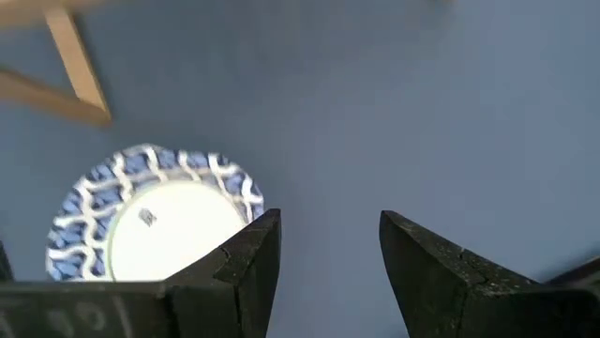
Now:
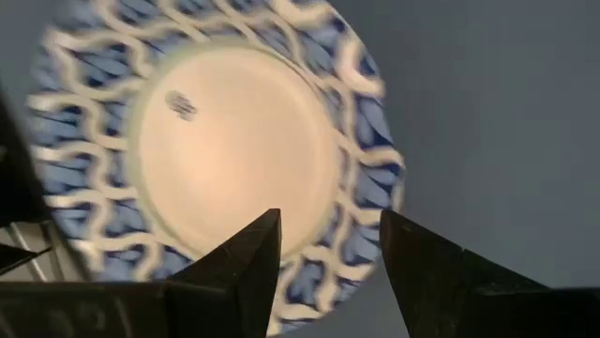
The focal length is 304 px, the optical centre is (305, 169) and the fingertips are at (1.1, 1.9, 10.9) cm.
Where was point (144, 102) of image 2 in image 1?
[120, 216]
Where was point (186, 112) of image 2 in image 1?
[149, 220]
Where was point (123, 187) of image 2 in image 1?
[99, 275]
